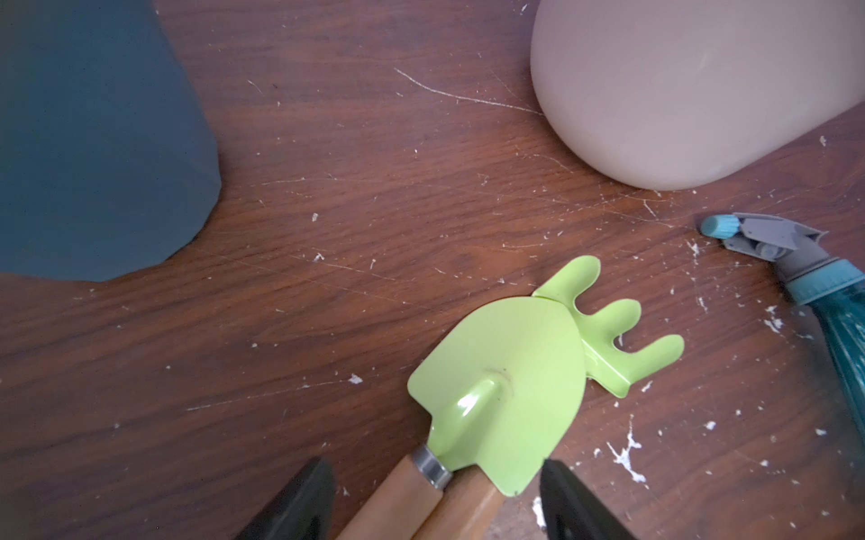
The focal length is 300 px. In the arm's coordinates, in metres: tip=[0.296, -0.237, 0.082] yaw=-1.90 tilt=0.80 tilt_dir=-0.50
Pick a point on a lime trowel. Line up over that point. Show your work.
Lime trowel: at (500, 381)
Where the gripper would land: (410, 436)
Offset right in the picture ≈ 0.040 m
Offset up in the picture ≈ 0.024 m
Picture right, in the arm's axes = (cos(yaw), sin(yaw)) = (cos(-1.90), sin(-1.90)) = (-0.323, -0.946)
Picture up, in the arm's axes = (-sin(yaw), cos(yaw)) = (0.946, -0.323)
Move = offset right × picture right + offset up × picture up = 0.040 × (-0.323, -0.946) + 0.024 × (0.946, -0.323) = (0.010, -0.046) m
Goal = tip + move = (0.296, -0.237) + (0.010, -0.046) = (0.306, -0.283) m
Length of the move = √(0.010² + (-0.046)²) = 0.047 m
Lined up to begin with (within 0.02 m)? 0.047 ≥ 0.02, so no
